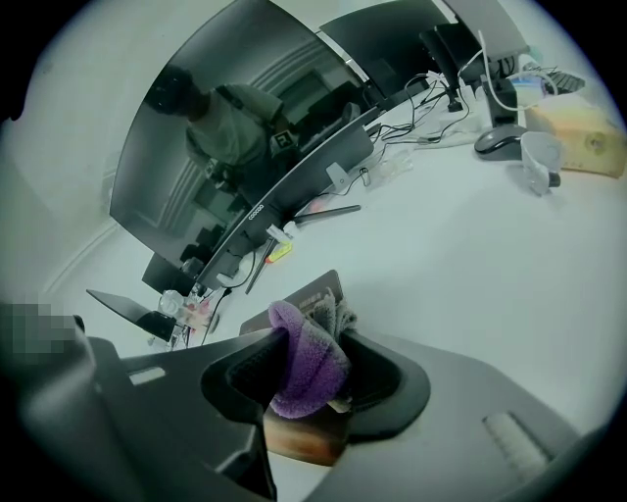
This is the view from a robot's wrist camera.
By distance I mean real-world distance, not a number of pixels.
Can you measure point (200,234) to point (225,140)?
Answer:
21.7 cm or so.
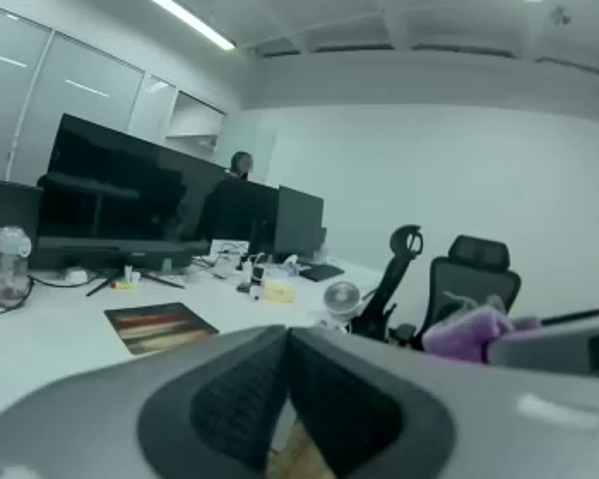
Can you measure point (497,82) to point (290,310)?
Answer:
358.3 cm or so.
